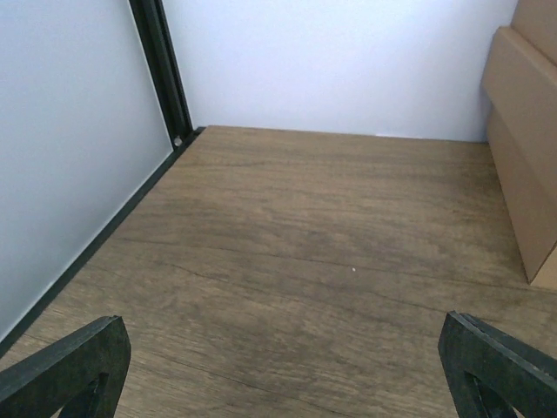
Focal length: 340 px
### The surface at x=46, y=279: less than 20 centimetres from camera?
Nope.

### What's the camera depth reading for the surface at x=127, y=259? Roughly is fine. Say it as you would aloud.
Thirty-one centimetres.

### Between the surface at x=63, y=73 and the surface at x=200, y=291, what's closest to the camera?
The surface at x=200, y=291.

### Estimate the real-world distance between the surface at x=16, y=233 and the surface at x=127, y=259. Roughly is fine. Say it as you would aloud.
Eleven centimetres.

